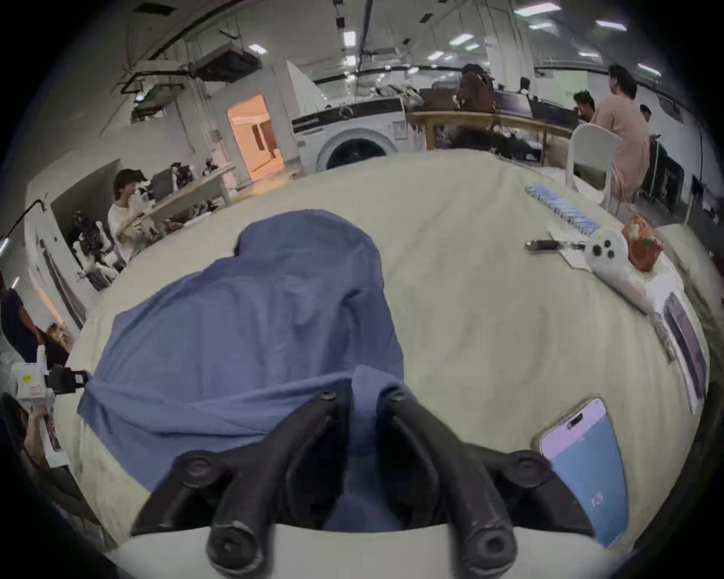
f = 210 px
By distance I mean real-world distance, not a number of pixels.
Input: How far off is the spot at (209, 223) from the spot at (496, 176)?
Output: 939 mm
Input: Check: the spot at (380, 163) nearer than 340 mm to camera? Reply YES or NO.
Output: NO
Input: If you measured straight from the spot at (380, 163) to the spot at (427, 162) with a ruler, what would you get?
Output: 171 mm
Input: How far away from the viewer does the spot at (427, 162) sit?
Output: 577 mm
Input: Compared with the spot at (209, 223), is the spot at (319, 150) farther from the camera? Reply YES or NO.
Output: YES
Input: Please report the distance between the lens and the spot at (293, 387).
Output: 118 mm
Input: Less than 380 mm between the lens and the spot at (505, 235)? Reply YES or NO.
Output: YES
Input: How far from the camera would you say the spot at (496, 176) is?
Output: 405 mm
